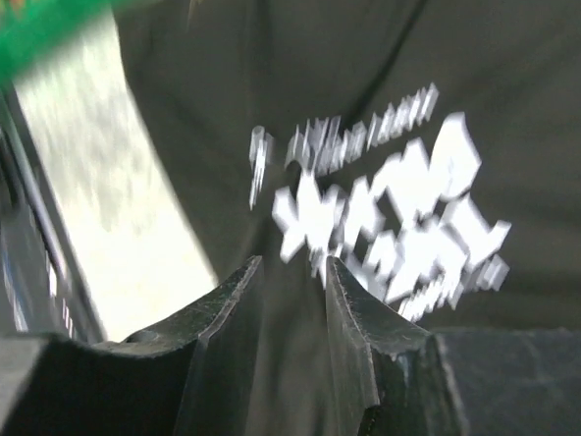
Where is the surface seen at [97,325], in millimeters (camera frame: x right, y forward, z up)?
(-206, 420, -115)

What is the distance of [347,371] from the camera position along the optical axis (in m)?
0.080

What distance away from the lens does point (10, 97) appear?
51.7 centimetres

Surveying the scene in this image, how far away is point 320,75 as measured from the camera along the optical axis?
13.35 inches

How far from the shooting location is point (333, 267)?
0.128 metres

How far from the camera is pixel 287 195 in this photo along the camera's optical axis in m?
0.299

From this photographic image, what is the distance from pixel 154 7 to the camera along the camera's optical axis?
411 mm

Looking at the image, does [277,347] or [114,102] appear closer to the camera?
[277,347]

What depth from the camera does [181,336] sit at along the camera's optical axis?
0.250ft

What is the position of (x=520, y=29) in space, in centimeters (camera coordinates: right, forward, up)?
(17.3, 28.0, 14.2)

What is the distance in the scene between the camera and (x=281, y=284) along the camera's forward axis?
32.3 cm

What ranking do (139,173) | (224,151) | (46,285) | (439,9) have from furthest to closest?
(46,285) → (139,173) → (224,151) → (439,9)

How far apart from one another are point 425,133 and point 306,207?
110 millimetres

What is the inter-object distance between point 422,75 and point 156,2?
29.2 centimetres

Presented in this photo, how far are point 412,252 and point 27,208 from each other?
458 mm

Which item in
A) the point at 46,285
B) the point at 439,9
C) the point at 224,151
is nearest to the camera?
the point at 439,9

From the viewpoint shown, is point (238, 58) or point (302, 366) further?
point (238, 58)

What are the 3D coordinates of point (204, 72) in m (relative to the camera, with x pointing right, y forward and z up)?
(-0.086, 0.389, 0.146)

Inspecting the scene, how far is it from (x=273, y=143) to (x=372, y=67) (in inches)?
4.07

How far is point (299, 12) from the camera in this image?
354 millimetres

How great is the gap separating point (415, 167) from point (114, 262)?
12.72 inches

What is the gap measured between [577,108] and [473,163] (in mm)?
77

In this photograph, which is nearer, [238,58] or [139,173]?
[238,58]
